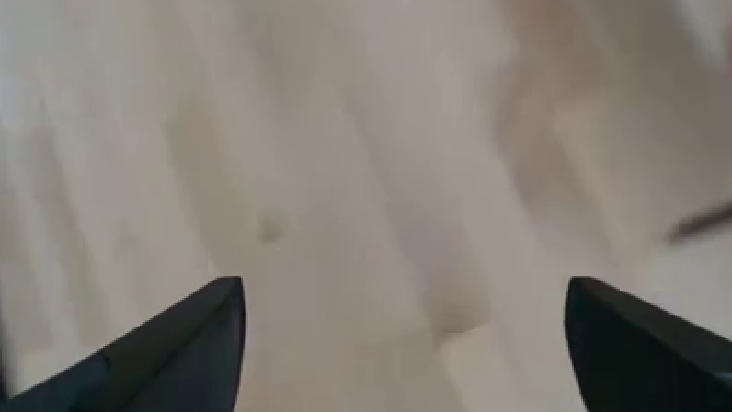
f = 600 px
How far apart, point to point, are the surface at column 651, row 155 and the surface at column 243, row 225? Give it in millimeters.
302
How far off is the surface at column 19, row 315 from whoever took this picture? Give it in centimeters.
47.6
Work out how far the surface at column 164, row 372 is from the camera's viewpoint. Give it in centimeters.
6.8
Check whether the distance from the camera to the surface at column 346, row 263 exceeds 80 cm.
No
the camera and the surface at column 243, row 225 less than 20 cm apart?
No
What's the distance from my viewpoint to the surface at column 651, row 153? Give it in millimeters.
426
